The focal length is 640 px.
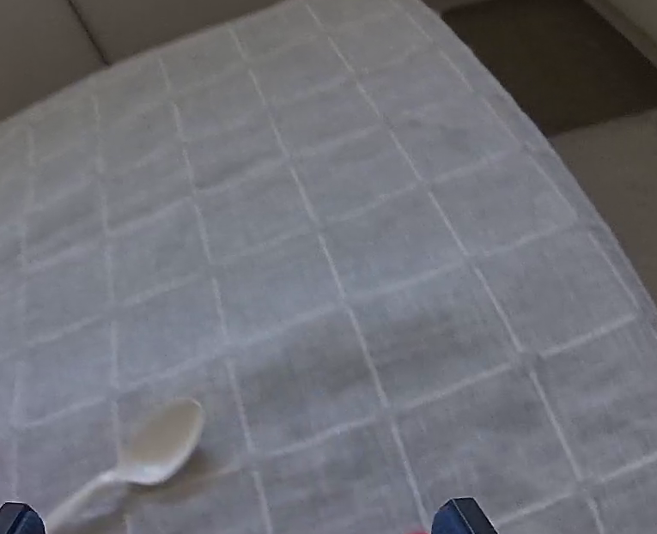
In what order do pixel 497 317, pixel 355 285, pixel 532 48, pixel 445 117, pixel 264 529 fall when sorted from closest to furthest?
pixel 264 529, pixel 497 317, pixel 355 285, pixel 445 117, pixel 532 48

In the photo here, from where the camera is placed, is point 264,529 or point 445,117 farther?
point 445,117

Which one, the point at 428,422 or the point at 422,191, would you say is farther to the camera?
the point at 422,191

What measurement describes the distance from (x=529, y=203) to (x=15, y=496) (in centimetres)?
34.5

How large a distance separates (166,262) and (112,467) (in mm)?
146

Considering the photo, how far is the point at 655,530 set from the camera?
0.774 ft

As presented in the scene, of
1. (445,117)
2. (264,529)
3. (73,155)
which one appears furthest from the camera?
(73,155)

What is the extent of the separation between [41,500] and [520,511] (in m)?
0.25

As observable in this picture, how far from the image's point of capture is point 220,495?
29.5 centimetres

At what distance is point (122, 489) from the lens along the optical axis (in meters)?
0.31

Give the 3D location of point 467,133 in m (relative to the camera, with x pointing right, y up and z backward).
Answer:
(0.094, 0.090, -0.415)

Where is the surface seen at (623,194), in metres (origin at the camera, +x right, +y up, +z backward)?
(0.378, 0.099, -0.754)

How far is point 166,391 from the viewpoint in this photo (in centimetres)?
33.8

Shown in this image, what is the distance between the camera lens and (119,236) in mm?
436

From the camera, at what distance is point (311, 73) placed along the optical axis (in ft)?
1.64

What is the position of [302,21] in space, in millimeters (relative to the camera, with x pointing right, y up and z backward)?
(-18, 223, -548)

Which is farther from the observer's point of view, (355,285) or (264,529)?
(355,285)

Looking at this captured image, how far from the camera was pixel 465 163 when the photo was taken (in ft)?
1.30

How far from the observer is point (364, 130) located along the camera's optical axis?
441mm

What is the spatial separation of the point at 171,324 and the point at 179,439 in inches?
3.39

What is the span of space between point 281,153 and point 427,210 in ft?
0.40

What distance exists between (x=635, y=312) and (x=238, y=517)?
225mm

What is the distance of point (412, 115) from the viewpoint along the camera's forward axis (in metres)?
0.44
